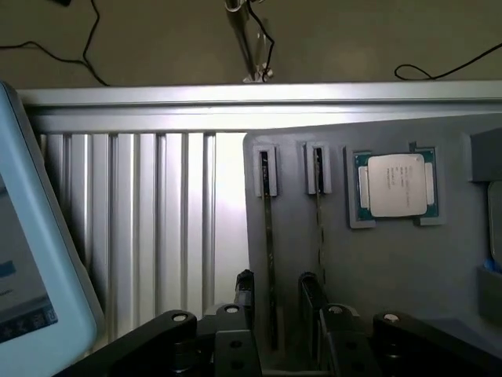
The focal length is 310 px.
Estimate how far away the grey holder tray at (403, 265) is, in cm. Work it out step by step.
Physical span ≈ 16.9 cm
Edge pixels: (248, 238), (488, 231)
Apparent span = sqrt((488 - 248)^2 + (238 - 231)^2) = 240 px
Distance = focal length * physical span / apparent span = 310 * 16.9 / 240 = 21.8 cm
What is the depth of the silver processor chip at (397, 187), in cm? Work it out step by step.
Physical span ≈ 4.2 cm
Edge pixels: (396, 154), (398, 216)
Apparent span = sqrt((398 - 396)^2 + (216 - 154)^2) = 62 px
Distance = focal length * physical span / apparent span = 310 * 4.2 / 62 = 21.0 cm
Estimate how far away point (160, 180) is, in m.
0.25
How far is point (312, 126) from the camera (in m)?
0.23
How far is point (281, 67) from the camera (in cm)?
108.9
